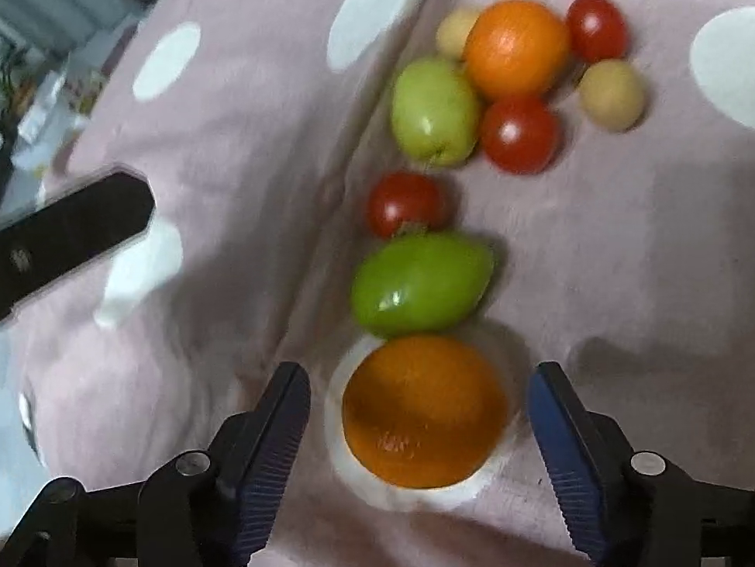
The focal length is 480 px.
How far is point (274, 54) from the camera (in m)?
0.249
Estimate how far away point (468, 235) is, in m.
0.171
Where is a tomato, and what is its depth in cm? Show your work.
Pixel: (407, 203)
Opposite edges: (366, 210), (450, 195)
Apparent size = sqrt((450 - 366)^2 + (210 - 195)^2) = 85 px
Real size ≈ 3.0 cm
Depth = focal length * real size / apparent size = 480 * 3.0 / 85 = 16.9 cm
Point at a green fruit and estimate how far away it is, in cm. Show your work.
Pixel: (422, 283)
Opposite edges: (350, 291), (494, 275)
Apparent size = sqrt((494 - 350)^2 + (291 - 275)^2) = 145 px
Real size ≈ 4.6 cm
Depth = focal length * real size / apparent size = 480 * 4.6 / 145 = 15.2 cm
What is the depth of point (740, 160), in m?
0.142
